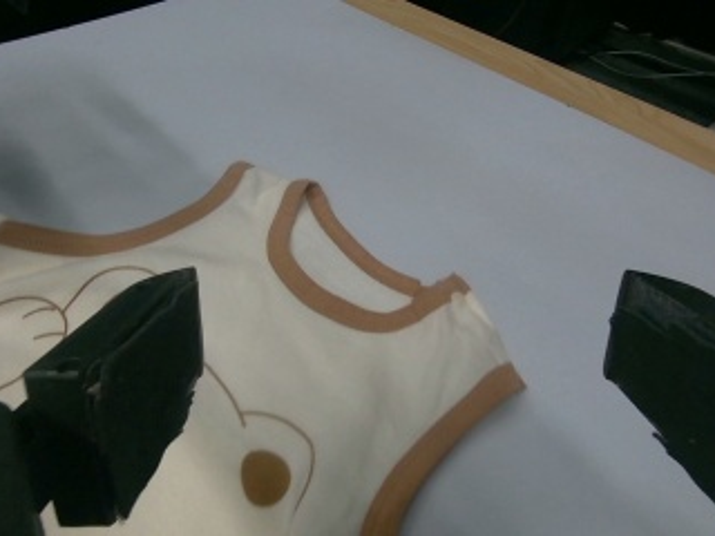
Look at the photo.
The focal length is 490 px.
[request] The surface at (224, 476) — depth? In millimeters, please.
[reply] 195 millimeters.
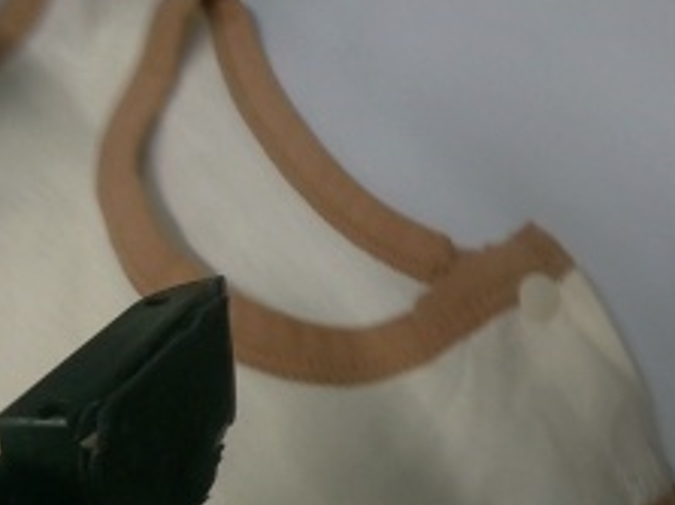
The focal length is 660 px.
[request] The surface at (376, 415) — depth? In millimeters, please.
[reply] 125 millimeters.
